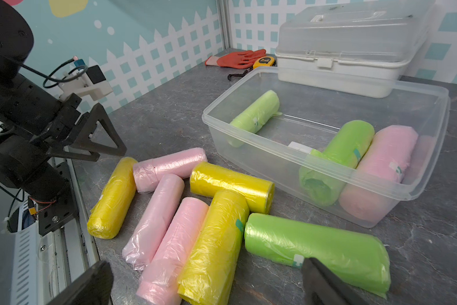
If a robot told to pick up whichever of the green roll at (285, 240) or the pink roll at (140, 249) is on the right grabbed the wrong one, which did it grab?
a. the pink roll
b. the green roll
a
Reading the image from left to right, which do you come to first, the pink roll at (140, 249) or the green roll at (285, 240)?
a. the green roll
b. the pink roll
b
